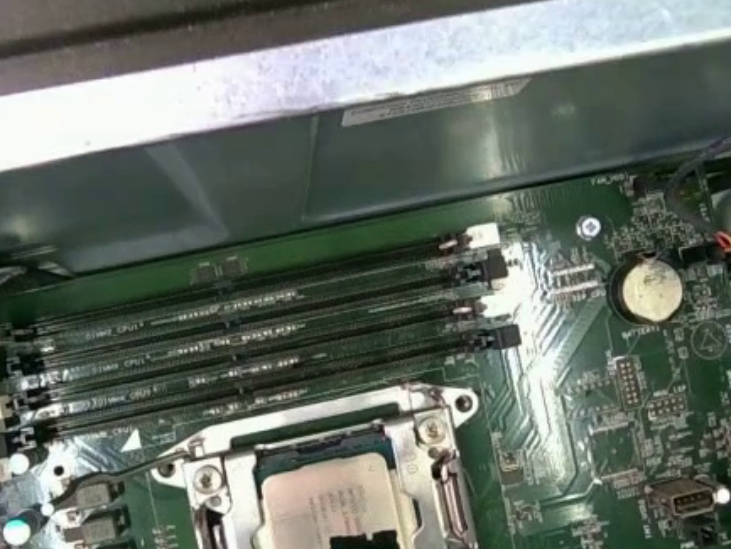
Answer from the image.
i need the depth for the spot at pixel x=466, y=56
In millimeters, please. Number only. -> 64
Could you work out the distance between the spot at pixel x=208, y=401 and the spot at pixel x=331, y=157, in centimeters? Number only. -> 10.3
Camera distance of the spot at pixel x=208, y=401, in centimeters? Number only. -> 20.1
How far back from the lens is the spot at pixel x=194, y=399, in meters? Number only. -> 0.201
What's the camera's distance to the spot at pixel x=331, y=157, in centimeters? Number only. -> 13.0
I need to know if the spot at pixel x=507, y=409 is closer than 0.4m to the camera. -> Yes
